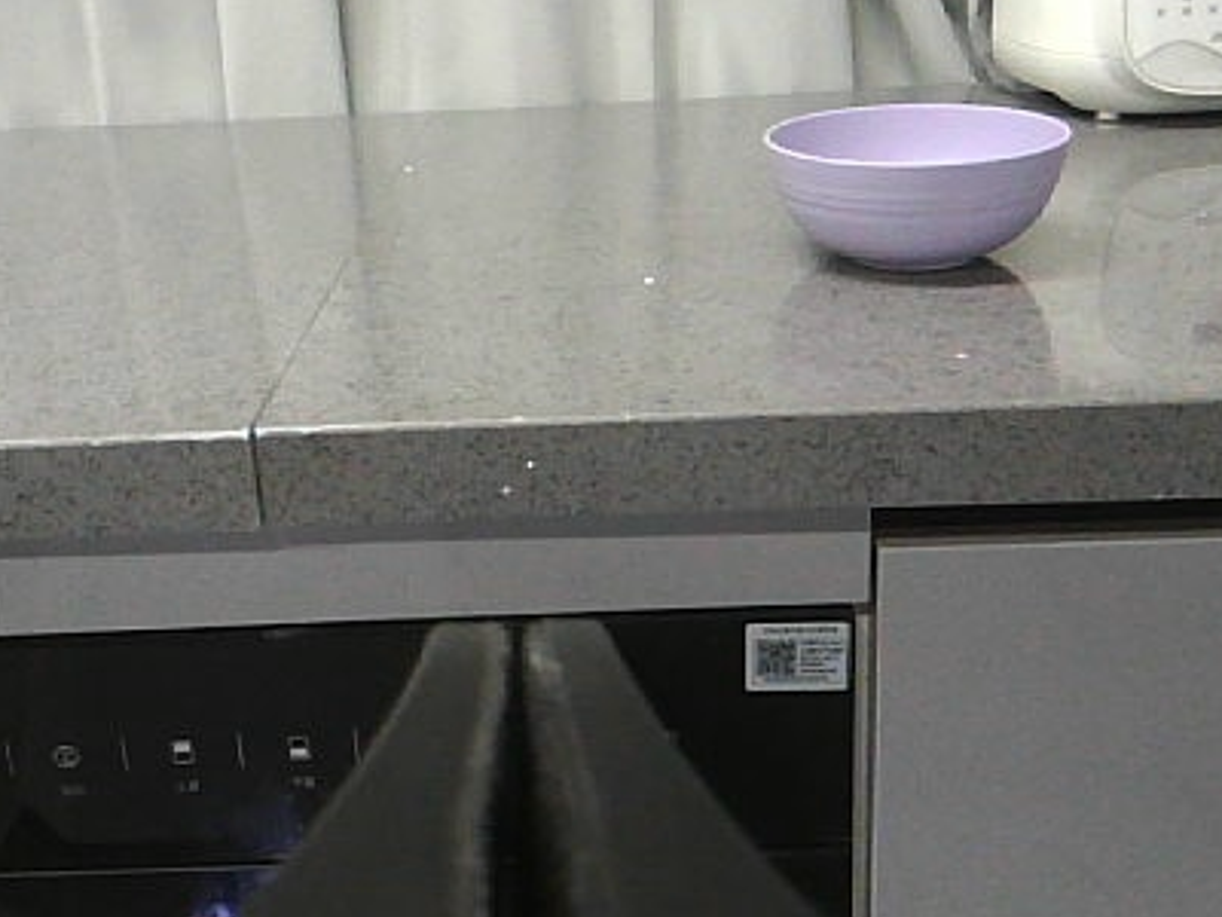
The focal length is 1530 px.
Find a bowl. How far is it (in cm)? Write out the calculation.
Position in the image: (905, 187)
Endpoints: (780, 187), (1052, 187)
Apparent size = 1052 - 780 = 272 px
Real size ≈ 11.5 cm
Depth = focal length × real size / apparent size = 1530 × 11.5 / 272 = 64.7 cm
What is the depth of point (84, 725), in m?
0.621
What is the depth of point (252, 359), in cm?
63.4
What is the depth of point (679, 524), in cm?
57.5
